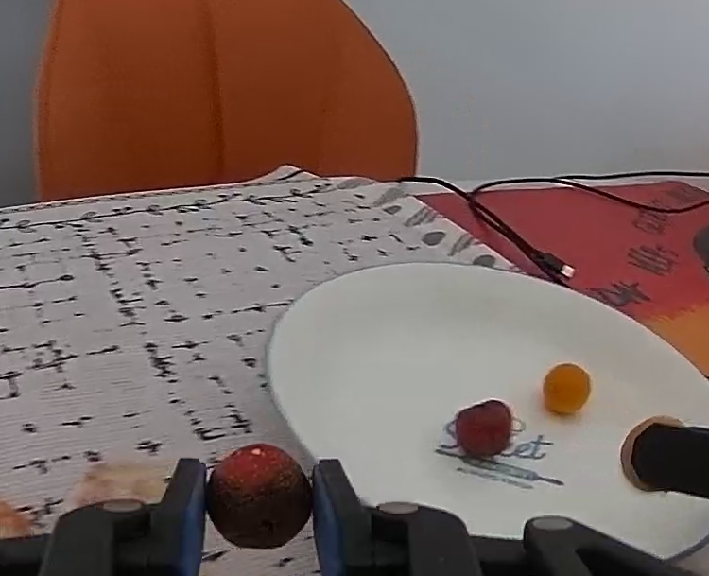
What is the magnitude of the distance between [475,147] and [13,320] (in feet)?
3.210

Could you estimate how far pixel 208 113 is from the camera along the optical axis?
2.534ft

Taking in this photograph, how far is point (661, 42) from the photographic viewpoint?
84.1 centimetres

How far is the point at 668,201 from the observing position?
2.368ft

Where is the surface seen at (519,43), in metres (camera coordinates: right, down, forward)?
(0.270, -0.386, 1.056)

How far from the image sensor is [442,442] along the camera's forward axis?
0.953 ft

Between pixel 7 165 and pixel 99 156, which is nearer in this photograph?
pixel 99 156

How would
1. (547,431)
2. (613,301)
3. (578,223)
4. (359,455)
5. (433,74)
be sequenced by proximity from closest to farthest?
(359,455) → (547,431) → (613,301) → (578,223) → (433,74)

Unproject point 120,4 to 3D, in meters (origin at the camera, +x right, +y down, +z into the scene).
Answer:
(-0.238, -0.301, 0.668)

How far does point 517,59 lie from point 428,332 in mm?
848

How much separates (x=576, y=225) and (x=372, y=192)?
18.4 cm

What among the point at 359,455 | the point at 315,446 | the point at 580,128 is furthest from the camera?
the point at 580,128

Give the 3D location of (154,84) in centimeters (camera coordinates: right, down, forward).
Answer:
(-20.6, -21.6, 69.7)

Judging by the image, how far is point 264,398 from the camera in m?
0.305

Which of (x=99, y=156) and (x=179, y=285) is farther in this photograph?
(x=99, y=156)

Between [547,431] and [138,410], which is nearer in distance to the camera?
[138,410]

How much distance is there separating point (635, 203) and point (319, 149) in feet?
1.253

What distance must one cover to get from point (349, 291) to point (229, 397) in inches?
2.95

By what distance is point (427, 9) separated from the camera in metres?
1.217

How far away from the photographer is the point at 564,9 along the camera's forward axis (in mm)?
965

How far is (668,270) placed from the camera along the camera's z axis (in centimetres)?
54.0

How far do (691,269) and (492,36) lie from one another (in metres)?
0.679

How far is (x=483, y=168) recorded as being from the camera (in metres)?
1.182
